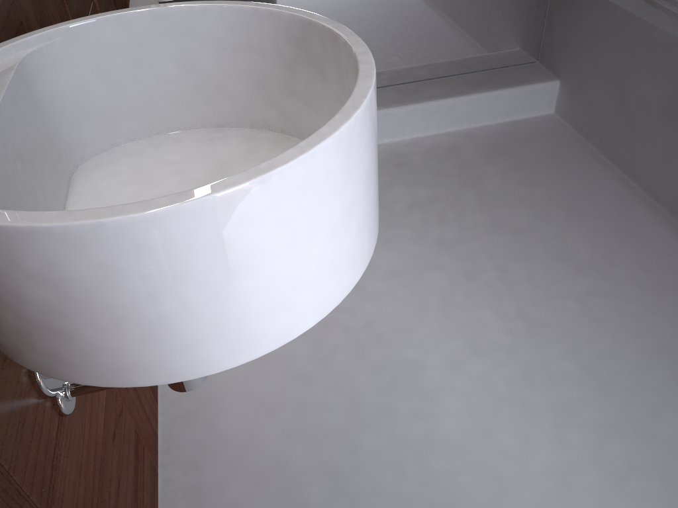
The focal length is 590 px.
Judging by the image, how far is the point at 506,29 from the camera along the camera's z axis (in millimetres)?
2099

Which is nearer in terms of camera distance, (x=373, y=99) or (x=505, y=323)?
(x=373, y=99)

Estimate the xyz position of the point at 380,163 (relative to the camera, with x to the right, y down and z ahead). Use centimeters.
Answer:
(14, -31, 199)

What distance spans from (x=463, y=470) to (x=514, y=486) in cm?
10

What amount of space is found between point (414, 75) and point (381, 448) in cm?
142

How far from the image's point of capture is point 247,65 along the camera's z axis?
695 millimetres

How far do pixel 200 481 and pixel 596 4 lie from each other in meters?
1.75

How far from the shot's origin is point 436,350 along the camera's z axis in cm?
137

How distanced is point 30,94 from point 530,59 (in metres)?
1.98

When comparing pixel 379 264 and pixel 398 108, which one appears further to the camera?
pixel 398 108

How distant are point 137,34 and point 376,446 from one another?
88cm

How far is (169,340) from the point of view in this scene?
44cm

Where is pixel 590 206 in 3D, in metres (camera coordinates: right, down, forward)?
(0.75, -0.14, 1.74)

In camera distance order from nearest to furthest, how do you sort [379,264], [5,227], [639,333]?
[5,227] < [639,333] < [379,264]

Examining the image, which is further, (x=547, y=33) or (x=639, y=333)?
(x=547, y=33)

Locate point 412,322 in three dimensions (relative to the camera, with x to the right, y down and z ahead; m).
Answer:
(0.18, 0.17, 1.44)

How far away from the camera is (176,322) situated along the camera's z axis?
0.43 meters

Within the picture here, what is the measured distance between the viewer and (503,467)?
3.74 ft

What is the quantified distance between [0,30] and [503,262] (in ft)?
4.07

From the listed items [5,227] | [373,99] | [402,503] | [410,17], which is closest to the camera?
[5,227]

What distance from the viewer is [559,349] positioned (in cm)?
135

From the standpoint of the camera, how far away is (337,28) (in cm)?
58

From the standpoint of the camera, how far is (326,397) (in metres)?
1.29
